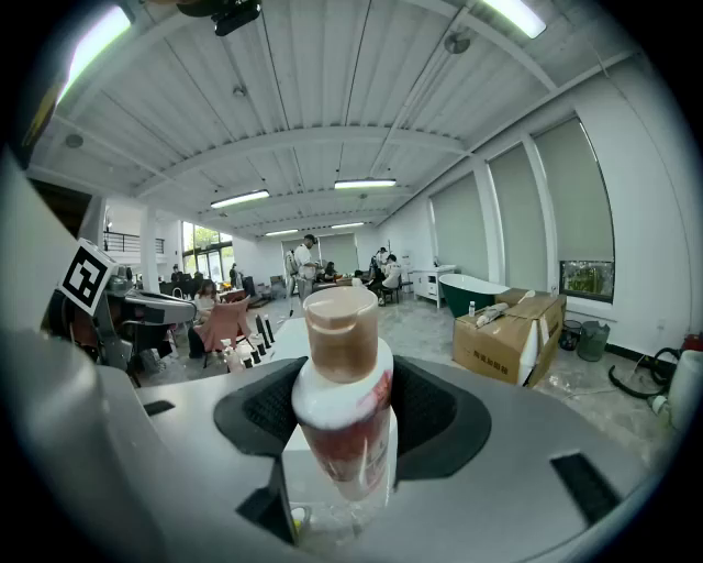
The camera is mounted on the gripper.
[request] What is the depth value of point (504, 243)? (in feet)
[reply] Point (504, 243) sits about 6.6 feet away.
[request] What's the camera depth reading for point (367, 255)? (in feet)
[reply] The camera is 19.2 feet from point (367, 255).
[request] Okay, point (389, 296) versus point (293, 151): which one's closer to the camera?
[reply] That's point (293, 151).
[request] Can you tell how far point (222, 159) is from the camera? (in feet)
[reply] I'd estimate 5.0 feet.
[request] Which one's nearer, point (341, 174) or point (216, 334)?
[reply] I'd say point (216, 334).
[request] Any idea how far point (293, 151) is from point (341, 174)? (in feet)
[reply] The distance is about 3.7 feet.
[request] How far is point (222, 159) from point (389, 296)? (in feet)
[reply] They're about 13.8 feet apart.
